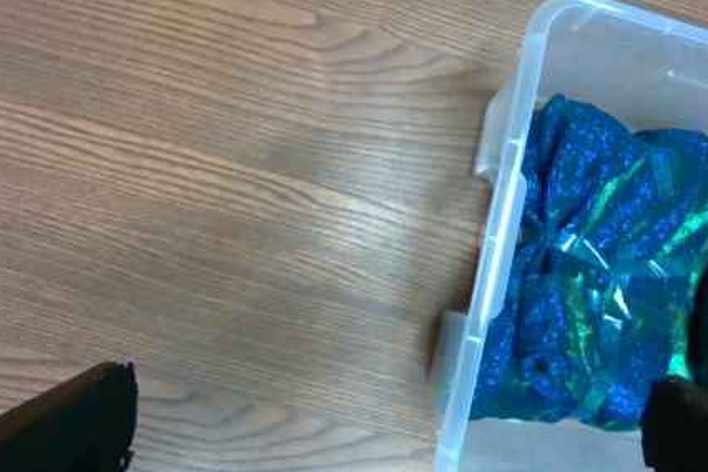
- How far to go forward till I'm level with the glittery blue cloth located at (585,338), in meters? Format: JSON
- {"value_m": 0.187}
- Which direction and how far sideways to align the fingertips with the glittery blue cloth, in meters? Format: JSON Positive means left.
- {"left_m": -0.116}
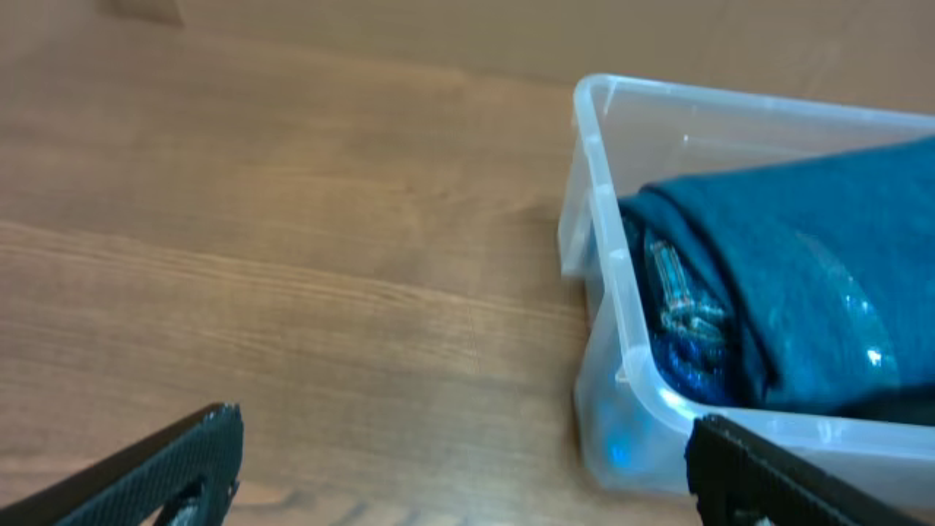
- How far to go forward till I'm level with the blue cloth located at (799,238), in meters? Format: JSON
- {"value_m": 0.176}
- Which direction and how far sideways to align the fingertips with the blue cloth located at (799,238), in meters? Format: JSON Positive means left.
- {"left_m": -0.188}
